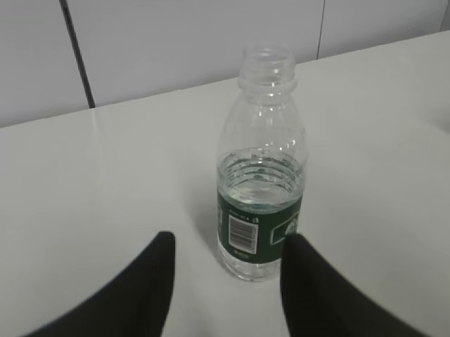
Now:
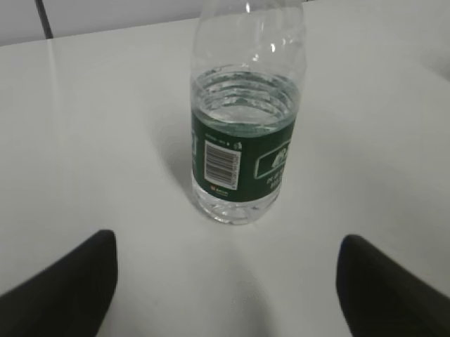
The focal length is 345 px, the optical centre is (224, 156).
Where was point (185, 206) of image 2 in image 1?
[212, 263]
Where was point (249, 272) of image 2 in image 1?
[268, 325]
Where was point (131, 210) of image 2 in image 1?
hidden
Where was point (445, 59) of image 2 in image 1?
[446, 116]
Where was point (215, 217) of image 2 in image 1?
[238, 275]
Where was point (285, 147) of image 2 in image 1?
[295, 217]
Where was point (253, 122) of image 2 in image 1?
[267, 201]
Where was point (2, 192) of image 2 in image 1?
[60, 251]
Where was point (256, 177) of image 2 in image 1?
[272, 243]
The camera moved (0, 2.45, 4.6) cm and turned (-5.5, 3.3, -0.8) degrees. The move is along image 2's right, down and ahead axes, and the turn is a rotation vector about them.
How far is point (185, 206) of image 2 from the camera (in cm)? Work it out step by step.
Match in image 1: (212, 263)
Lens distortion: small
With the camera's turn undone = (212, 263) rotated by (5.5, -3.3, 0.8) degrees = (191, 228)
Parallax in y = 228 - 206 = 22 px
Pixels from centre = 228 - 156 = 72 px
Depth = (focal length · move down - pixels from centre · move ahead) / parallax = (345 · 2.45 - 72 · 4.6) / 22 = (845.25 - 331.2) / 22 = 514.05 / 22 = 23.4 cm
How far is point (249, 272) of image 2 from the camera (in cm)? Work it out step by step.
Match in image 1: (268, 325)
Lens distortion: small
With the camera's turn undone = (268, 325) rotated by (5.5, -3.3, 0.8) degrees = (245, 285)
Parallax in y = 285 - 272 = 13 px
Pixels from centre = 285 - 156 = 129 px
Depth = (focal length · move down - pixels from centre · move ahead) / parallax = (345 · 2.45 - 129 · 4.6) / 13 = (845.25 - 593.4) / 13 = 251.85 / 13 = 19.4 cm
